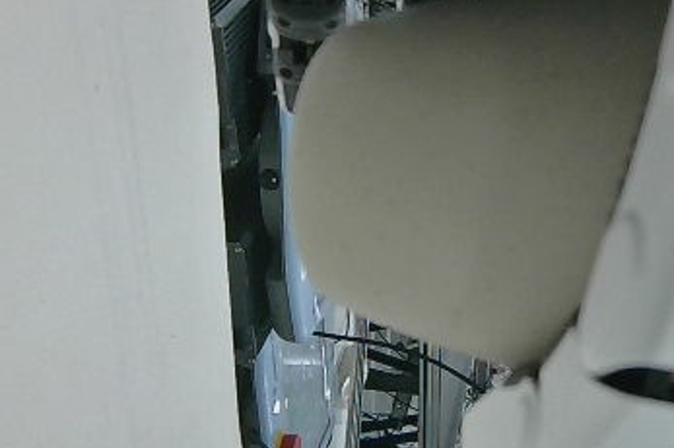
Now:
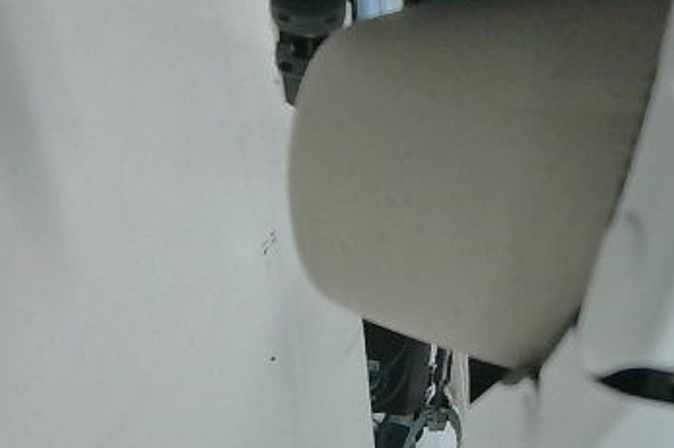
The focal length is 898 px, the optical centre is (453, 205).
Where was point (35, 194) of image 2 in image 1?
out of view
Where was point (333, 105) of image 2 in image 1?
moved
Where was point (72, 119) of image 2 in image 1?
out of view
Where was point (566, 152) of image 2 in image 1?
moved
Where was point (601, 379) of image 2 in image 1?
on the gripper
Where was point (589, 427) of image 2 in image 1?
on the gripper
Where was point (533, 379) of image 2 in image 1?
on the gripper
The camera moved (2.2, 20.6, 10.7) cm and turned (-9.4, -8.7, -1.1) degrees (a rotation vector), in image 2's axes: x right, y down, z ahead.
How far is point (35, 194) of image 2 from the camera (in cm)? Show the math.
Match in image 1: out of view, so can't triangulate
Estimated depth ≈ 34.9 cm
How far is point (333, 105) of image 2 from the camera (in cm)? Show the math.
Match in image 1: it moved, so can't triangulate
Estimated depth ≈ 12.0 cm
